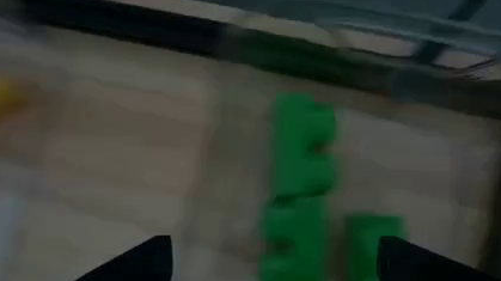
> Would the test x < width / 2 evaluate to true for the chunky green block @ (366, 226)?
No.
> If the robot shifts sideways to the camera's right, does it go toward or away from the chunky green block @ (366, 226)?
Toward.
